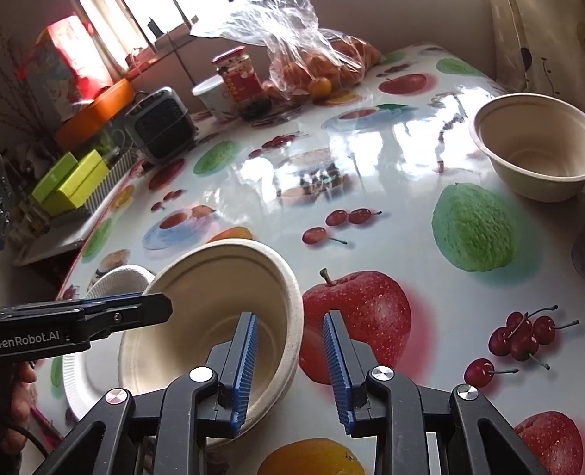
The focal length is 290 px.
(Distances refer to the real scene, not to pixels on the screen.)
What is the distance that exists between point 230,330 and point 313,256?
8.8 cm

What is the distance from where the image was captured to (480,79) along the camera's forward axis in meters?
0.308

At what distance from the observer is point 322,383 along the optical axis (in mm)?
158

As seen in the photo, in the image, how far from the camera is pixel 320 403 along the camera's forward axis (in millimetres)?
149

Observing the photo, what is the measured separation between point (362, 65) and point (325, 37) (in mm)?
89

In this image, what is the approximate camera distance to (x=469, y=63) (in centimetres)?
51.3

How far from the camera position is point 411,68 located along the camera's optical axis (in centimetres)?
41.5

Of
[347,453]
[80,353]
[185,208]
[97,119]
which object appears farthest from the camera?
[97,119]

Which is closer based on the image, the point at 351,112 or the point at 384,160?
the point at 384,160

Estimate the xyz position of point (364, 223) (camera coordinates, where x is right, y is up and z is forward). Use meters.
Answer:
(0.059, 0.012, 0.231)

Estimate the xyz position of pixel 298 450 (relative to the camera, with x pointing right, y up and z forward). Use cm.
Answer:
(0.4, -12.4, 13.2)

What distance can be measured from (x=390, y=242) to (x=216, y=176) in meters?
0.265

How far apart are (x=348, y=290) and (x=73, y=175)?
2.267 ft

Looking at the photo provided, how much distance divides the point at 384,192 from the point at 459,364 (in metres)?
0.160

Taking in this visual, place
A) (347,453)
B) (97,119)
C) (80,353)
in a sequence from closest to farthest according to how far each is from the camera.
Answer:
1. (347,453)
2. (80,353)
3. (97,119)

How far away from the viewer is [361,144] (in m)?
0.309

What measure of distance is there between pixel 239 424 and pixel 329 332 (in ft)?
0.165

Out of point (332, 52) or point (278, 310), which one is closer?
point (278, 310)

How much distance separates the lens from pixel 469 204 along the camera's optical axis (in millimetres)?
201

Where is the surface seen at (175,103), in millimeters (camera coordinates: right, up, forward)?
(-220, 256, 467)

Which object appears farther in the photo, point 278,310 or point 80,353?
point 80,353

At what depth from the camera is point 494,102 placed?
0.634 ft

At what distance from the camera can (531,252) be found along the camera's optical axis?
151 mm
